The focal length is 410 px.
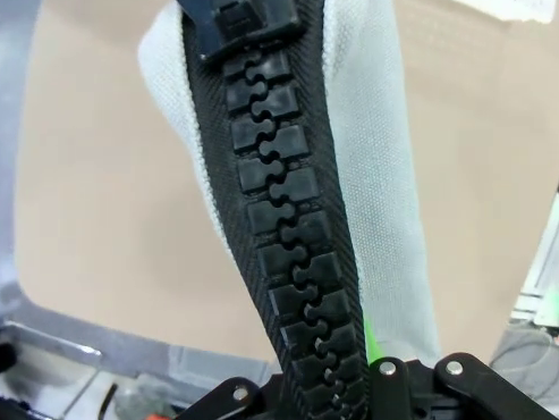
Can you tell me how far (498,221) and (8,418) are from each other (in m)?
1.660

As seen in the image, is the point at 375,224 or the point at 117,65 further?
the point at 117,65

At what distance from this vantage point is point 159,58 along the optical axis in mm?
88

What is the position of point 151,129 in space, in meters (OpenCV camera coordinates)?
(-0.125, -0.077, 0.383)

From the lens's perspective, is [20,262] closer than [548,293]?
Yes

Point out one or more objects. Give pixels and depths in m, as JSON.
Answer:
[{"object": "pouch", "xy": [374, 133], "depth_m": 0.110}]

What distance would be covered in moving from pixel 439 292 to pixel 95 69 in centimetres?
43.5

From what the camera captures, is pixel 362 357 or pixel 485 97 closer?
pixel 362 357

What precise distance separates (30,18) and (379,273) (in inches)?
62.07

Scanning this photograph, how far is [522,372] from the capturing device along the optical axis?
1467mm

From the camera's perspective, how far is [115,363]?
1.553 metres

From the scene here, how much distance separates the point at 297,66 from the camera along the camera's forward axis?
7.7cm

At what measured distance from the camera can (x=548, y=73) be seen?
361 millimetres

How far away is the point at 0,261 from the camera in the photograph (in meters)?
1.434

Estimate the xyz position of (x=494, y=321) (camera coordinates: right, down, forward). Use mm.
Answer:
(262, 139, 445)

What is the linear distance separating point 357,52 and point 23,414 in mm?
1621

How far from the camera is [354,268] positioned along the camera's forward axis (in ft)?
0.266

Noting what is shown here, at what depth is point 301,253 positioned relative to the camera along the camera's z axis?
0.253 feet
